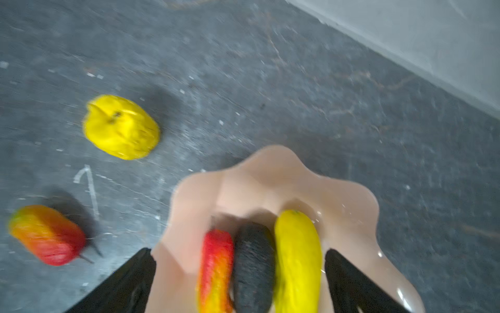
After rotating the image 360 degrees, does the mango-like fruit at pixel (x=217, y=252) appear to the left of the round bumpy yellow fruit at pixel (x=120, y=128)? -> no
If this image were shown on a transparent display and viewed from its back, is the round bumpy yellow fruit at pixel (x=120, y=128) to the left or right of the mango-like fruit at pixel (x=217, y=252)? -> right
